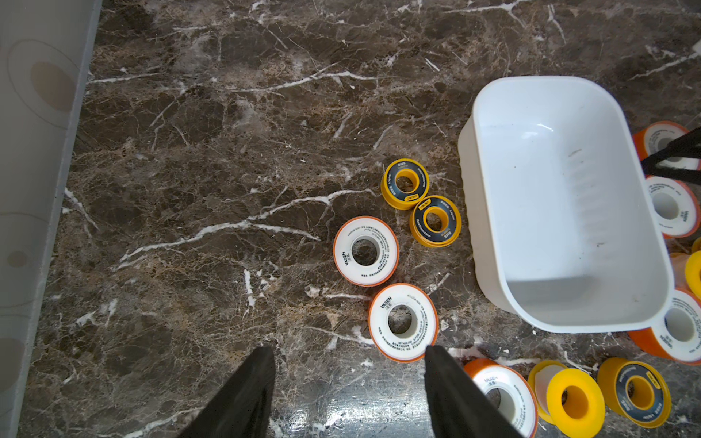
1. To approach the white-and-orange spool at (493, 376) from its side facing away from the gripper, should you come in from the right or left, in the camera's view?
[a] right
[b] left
[a] right
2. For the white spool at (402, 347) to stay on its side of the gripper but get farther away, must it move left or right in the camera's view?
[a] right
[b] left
[a] right
